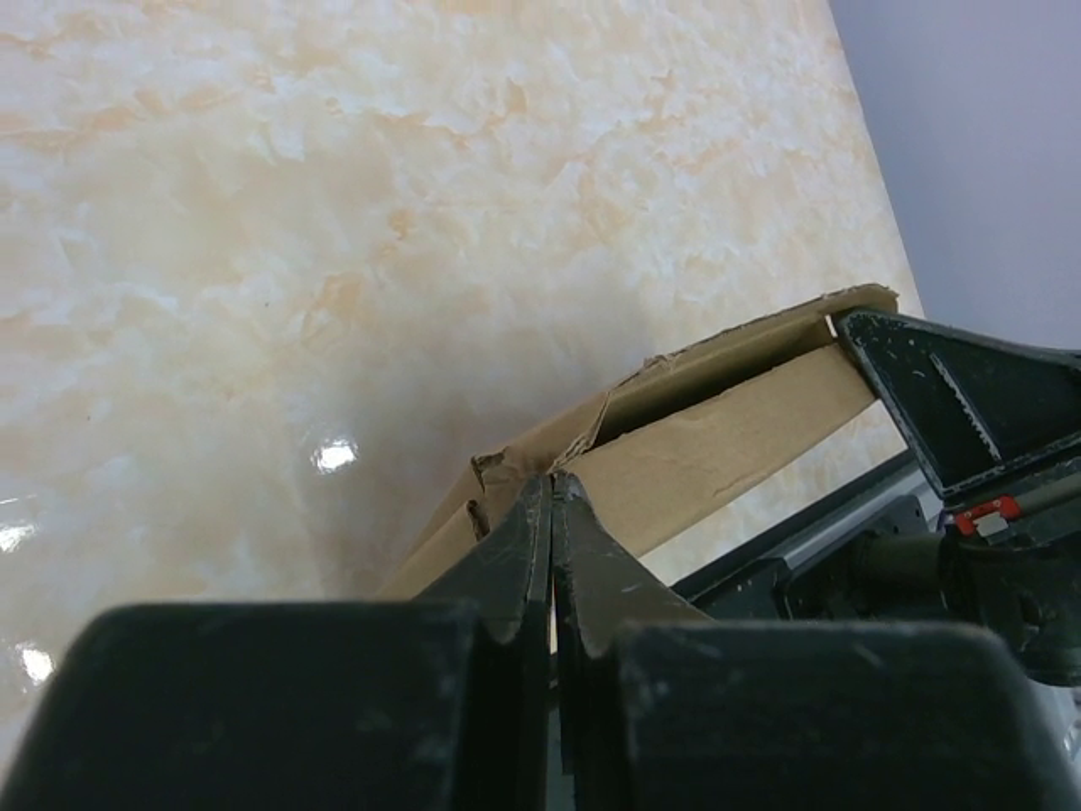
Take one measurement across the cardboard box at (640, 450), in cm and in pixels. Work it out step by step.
Actual size ~ 4.3 cm
Endpoints: (607, 390), (684, 528)
Apparent size = sqrt((684 - 607)**2 + (528 - 390)**2) = 158 px
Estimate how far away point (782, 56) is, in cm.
54.9
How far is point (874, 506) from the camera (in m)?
0.485
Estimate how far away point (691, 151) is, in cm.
44.4
